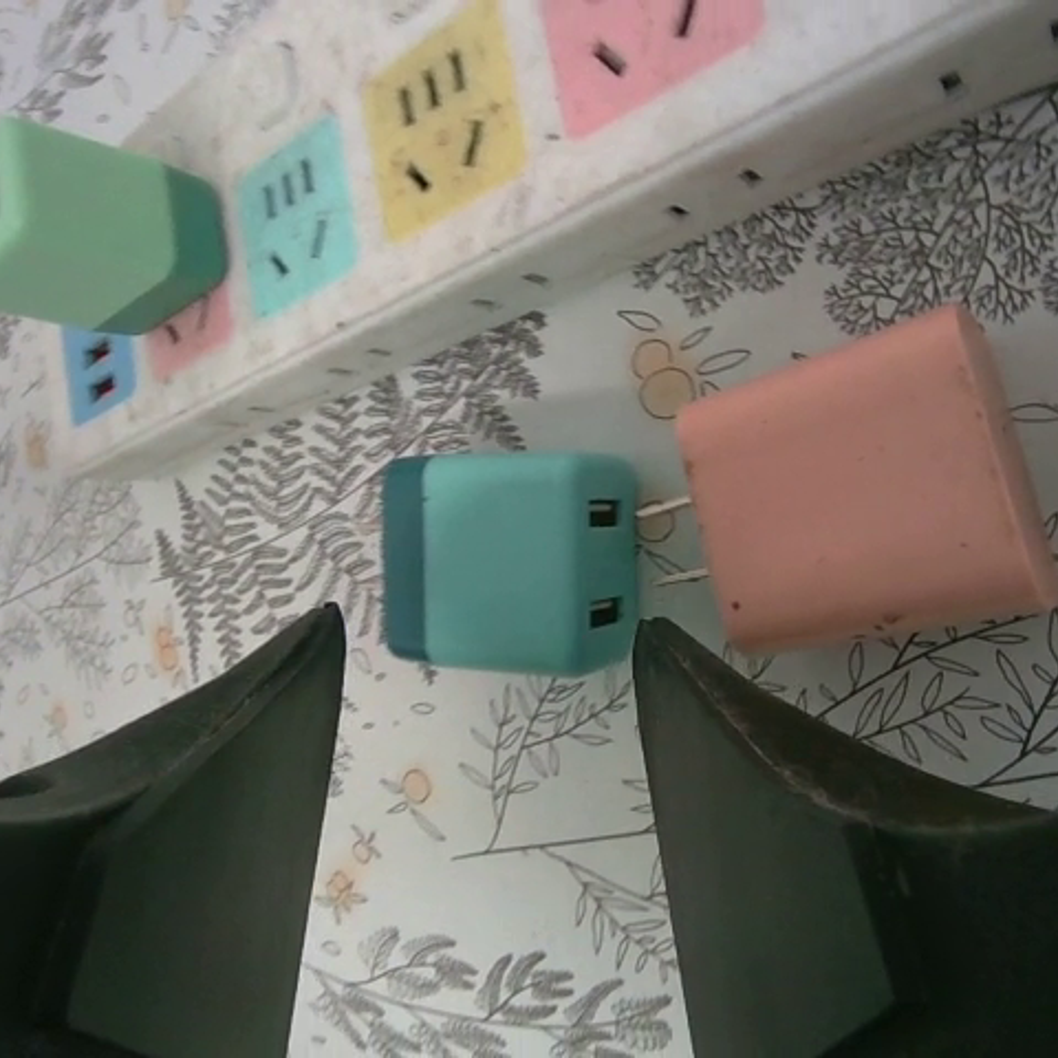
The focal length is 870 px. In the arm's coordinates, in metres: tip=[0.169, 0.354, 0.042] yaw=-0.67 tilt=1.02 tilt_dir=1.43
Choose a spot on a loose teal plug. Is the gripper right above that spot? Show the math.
Loose teal plug: pixel (512, 560)
Going straight down, the gripper lands at: (512, 631)
Offset right in the picture ≈ 0.000 m
Offset up in the picture ≈ 0.013 m
Picture right, in the arm's axes = (cos(yaw), sin(yaw)) = (cos(-0.67), sin(-0.67)) = (0.784, -0.621)
Picture up, in the arm's axes = (-sin(yaw), cos(yaw)) = (0.621, 0.784)
Move = offset right × picture right + offset up × picture up = 0.000 × (0.784, -0.621) + 0.013 × (0.621, 0.784) = (0.008, 0.010) m
Goal = tip + move = (0.169, 0.354) + (0.008, 0.010) = (0.177, 0.364) m
Distance to move = √(0.008² + 0.010²) = 0.013 m
Lined up (within 0.02 m)? 0.013 < 0.02, so yes
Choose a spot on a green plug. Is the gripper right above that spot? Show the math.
Green plug: pixel (76, 225)
Going straight down, the gripper lands at: (512, 631)
Offset right in the picture ≈ -0.076 m
Offset up in the picture ≈ 0.076 m
Picture right, in the arm's axes = (cos(yaw), sin(yaw)) = (cos(-0.67), sin(-0.67)) = (0.784, -0.621)
Picture up, in the arm's axes = (-sin(yaw), cos(yaw)) = (0.621, 0.784)
Move = offset right × picture right + offset up × picture up = -0.076 × (0.784, -0.621) + 0.076 × (0.621, 0.784) = (-0.012, 0.107) m
Goal = tip + move = (0.169, 0.354) + (-0.012, 0.107) = (0.157, 0.461) m
Distance to move = √((-0.012)² + 0.107²) = 0.108 m
Lined up (within 0.02 m)? 0.108 ≥ 0.02, so no
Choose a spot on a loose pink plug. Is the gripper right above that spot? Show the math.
Loose pink plug: pixel (865, 477)
Going straight down, the gripper lands at: (512, 631)
Offset right in the picture ≈ 0.060 m
Offset up in the picture ≈ 0.027 m
Picture right, in the arm's axes = (cos(yaw), sin(yaw)) = (cos(-0.67), sin(-0.67)) = (0.784, -0.621)
Picture up, in the arm's axes = (-sin(yaw), cos(yaw)) = (0.621, 0.784)
Move = offset right × picture right + offset up × picture up = 0.060 × (0.784, -0.621) + 0.027 × (0.621, 0.784) = (0.064, -0.016) m
Goal = tip + move = (0.169, 0.354) + (0.064, -0.016) = (0.233, 0.338) m
Distance to move = √(0.064² + (-0.016)²) = 0.066 m
Lined up (within 0.02 m)? 0.066 ≥ 0.02, so no
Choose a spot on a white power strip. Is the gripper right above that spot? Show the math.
White power strip: pixel (715, 188)
Going straight down, the gripper lands at: (512, 631)
Offset right in the picture ≈ 0.033 m
Offset up in the picture ≈ 0.074 m
Picture right, in the arm's axes = (cos(yaw), sin(yaw)) = (cos(-0.67), sin(-0.67)) = (0.784, -0.621)
Picture up, in the arm's axes = (-sin(yaw), cos(yaw)) = (0.621, 0.784)
Move = offset right × picture right + offset up × picture up = 0.033 × (0.784, -0.621) + 0.074 × (0.621, 0.784) = (0.072, 0.038) m
Goal = tip + move = (0.169, 0.354) + (0.072, 0.038) = (0.241, 0.392) m
Distance to move = √(0.072² + 0.038²) = 0.081 m
Lined up (within 0.02 m)? 0.081 ≥ 0.02, so no
